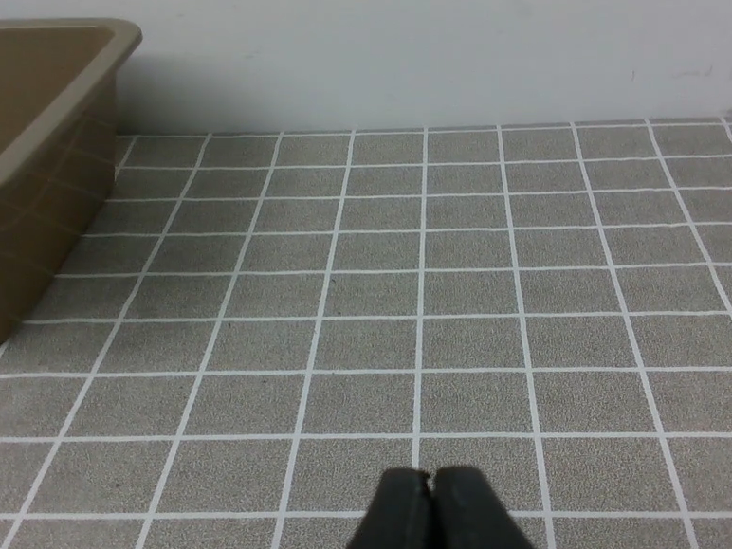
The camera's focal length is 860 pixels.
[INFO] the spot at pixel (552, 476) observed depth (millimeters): 324
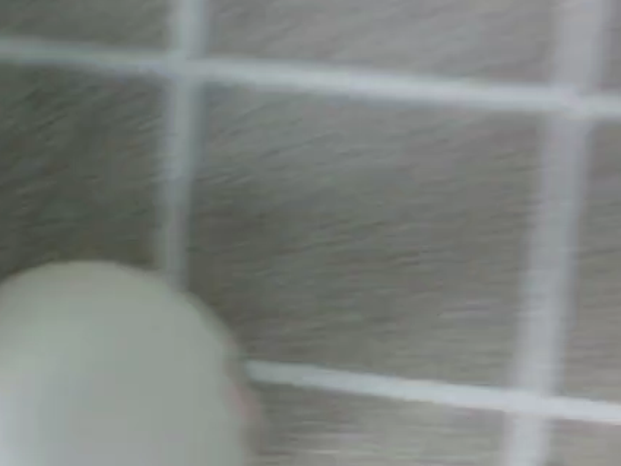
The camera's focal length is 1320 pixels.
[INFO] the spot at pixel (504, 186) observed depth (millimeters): 171
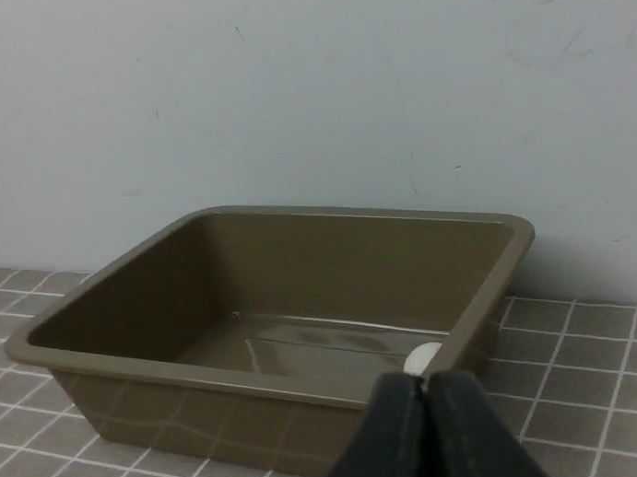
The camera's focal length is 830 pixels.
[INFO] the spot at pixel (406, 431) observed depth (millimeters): 96
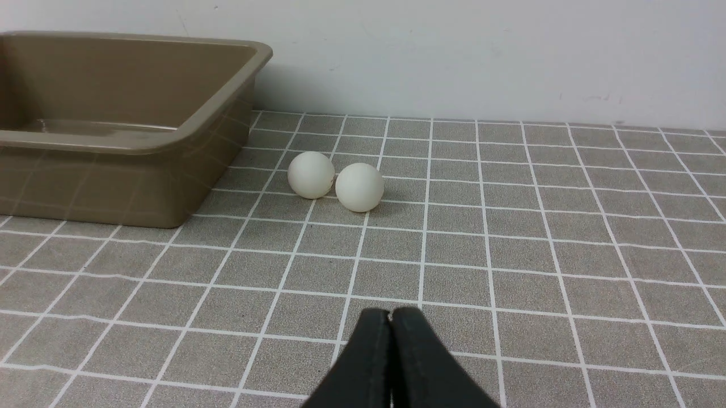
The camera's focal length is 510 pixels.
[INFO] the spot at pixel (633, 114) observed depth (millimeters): 557
